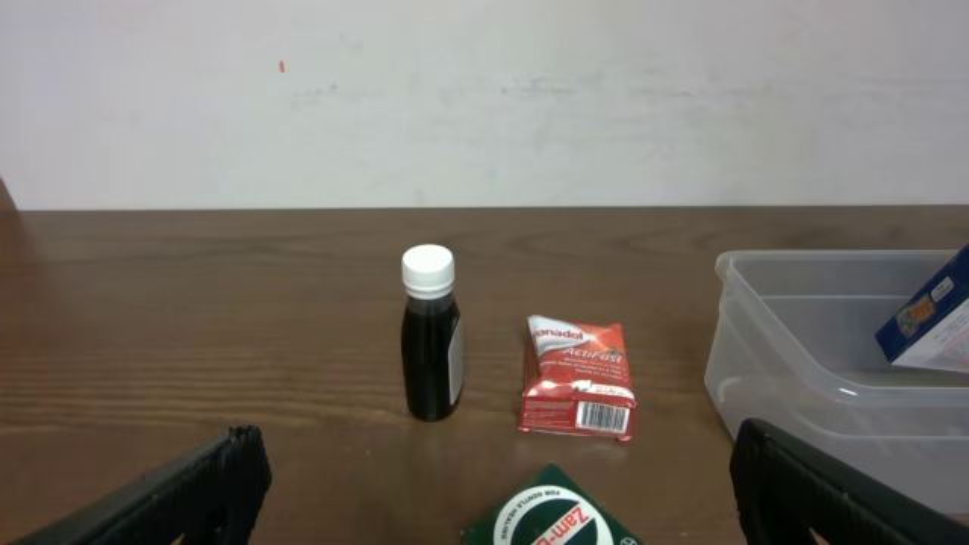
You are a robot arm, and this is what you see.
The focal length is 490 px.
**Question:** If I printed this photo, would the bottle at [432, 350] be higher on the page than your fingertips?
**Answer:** Yes.

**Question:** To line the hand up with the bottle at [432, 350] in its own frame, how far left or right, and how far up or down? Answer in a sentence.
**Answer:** To line the gripper up with the bottle at [432, 350] in its own frame, it should move 3.2 centimeters to the left and 9.7 centimeters down.

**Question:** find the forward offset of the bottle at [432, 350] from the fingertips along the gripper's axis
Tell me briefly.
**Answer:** Something like 17.1 centimeters.

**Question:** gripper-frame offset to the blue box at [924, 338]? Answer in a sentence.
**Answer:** It's 28.2 centimeters to the right, 10.4 centimeters down and 19.4 centimeters forward.

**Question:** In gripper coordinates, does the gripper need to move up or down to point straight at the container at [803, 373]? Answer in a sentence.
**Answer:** It's down in the gripper's frame.

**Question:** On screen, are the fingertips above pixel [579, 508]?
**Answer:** Yes.

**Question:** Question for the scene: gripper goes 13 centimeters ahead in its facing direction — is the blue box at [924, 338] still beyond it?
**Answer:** Yes

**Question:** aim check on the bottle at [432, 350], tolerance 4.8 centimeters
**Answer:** No

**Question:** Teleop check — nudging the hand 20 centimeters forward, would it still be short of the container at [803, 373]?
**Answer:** No

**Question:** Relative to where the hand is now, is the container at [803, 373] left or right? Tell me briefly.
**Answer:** Right!

